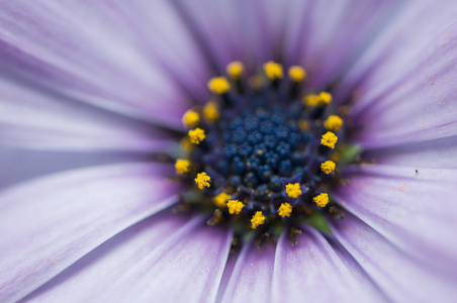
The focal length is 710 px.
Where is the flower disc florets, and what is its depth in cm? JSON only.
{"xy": [261, 150], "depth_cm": 5.4}
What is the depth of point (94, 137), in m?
0.055
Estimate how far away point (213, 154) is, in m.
0.055
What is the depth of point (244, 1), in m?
0.057
